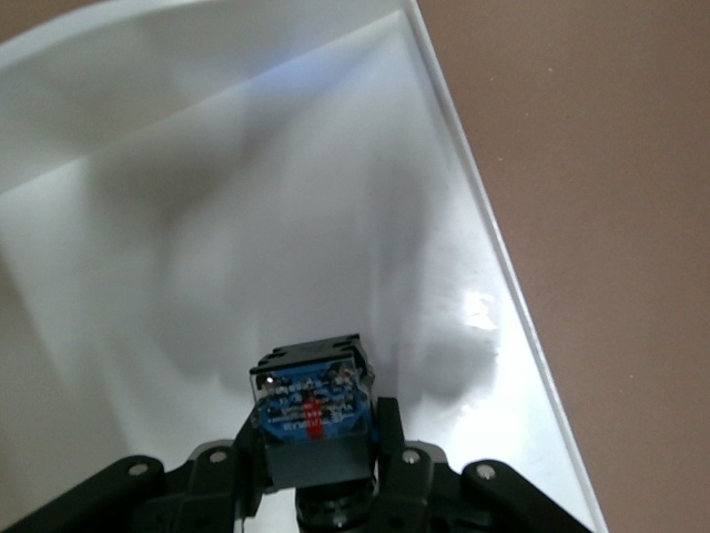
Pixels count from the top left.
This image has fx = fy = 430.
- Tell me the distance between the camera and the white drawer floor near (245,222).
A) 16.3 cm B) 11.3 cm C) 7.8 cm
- A)
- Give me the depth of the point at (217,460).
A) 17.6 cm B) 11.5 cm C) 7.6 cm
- B)
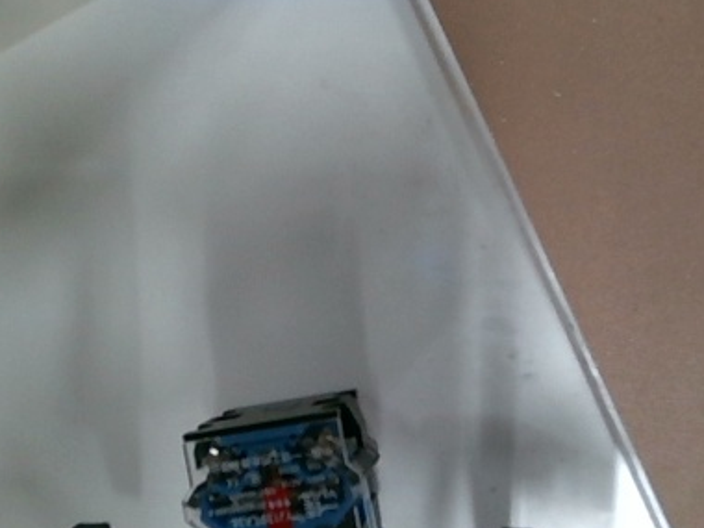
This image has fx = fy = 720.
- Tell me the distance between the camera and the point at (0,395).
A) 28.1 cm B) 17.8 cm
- B)
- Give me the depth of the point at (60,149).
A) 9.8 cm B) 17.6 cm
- B)
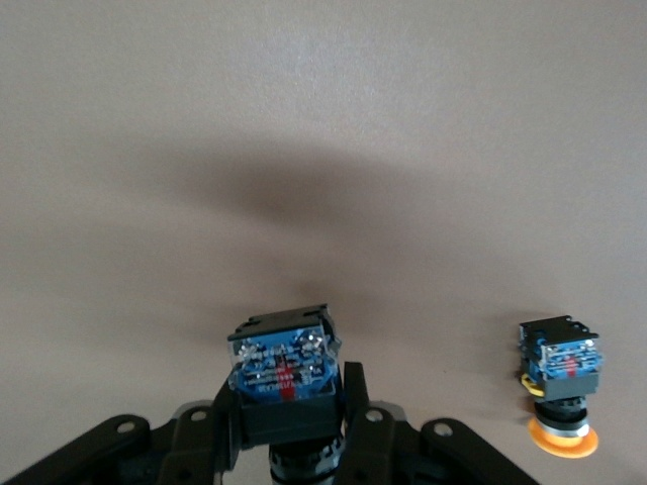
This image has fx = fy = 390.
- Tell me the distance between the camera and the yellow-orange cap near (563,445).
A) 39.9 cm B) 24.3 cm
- B)
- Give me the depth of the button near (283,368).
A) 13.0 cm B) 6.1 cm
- A)
